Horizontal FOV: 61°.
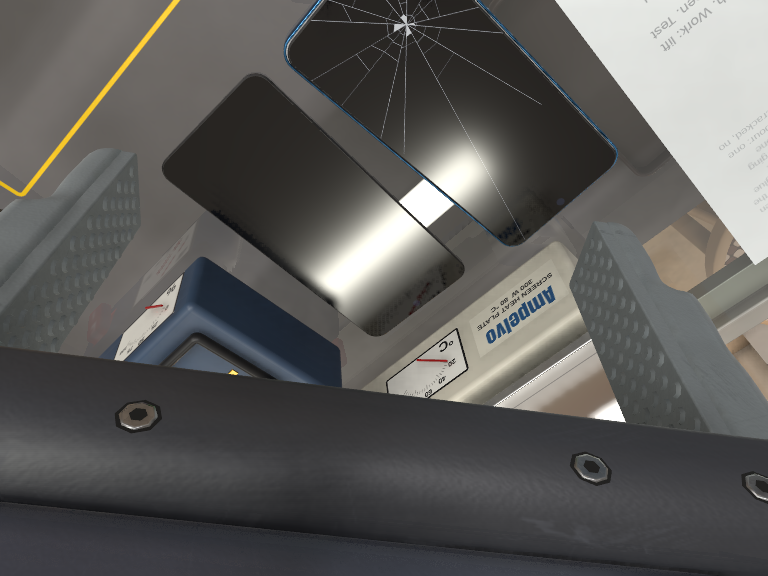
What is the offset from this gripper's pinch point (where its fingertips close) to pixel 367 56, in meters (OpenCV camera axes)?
(-0.003, -0.083, 0.116)

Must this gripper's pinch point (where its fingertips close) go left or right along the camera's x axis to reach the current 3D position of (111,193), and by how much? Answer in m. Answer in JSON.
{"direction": "left", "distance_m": 0.054}

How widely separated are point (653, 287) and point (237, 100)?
0.703ft

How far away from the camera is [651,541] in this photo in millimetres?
67

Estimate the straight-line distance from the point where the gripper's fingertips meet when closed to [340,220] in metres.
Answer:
0.172

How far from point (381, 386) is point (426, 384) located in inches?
1.54

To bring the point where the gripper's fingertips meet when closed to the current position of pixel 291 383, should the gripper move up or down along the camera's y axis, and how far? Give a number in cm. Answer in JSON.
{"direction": "down", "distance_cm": 2.8}

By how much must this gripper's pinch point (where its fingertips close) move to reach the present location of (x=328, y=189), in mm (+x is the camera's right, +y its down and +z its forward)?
(-23, -32, 159)

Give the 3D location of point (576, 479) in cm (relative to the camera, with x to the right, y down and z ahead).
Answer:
(2.1, 2.1, 7.2)

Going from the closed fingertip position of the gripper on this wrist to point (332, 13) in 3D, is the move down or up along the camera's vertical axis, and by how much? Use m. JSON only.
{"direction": "up", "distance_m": 0.096}

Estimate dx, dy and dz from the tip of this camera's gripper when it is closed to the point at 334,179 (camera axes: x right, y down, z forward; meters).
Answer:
(-0.020, -0.037, 0.156)

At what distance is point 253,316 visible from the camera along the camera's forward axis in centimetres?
33.0

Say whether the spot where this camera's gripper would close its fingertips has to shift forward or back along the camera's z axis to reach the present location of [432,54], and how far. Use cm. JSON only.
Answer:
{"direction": "forward", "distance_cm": 11.8}

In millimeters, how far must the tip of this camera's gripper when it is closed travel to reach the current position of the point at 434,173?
160

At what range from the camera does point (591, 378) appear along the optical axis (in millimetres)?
311

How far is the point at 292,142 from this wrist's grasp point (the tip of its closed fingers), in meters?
0.156

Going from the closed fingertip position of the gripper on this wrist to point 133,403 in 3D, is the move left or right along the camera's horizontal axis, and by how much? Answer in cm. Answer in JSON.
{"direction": "left", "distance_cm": 2.3}

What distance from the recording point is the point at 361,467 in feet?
0.225

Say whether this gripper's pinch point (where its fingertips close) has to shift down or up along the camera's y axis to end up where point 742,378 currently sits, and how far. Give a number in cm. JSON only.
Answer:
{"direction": "down", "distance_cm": 3.2}
